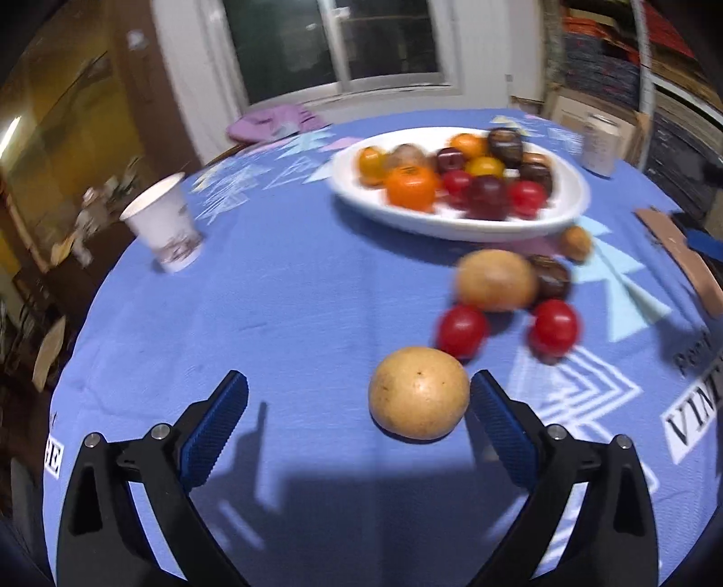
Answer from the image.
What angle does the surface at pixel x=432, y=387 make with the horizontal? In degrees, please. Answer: 19 deg
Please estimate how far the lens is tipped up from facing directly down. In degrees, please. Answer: 44 deg
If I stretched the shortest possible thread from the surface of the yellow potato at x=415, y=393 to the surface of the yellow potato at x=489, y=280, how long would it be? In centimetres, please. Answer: 3.3 cm
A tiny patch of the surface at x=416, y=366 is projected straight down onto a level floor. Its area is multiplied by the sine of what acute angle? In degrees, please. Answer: 85 deg
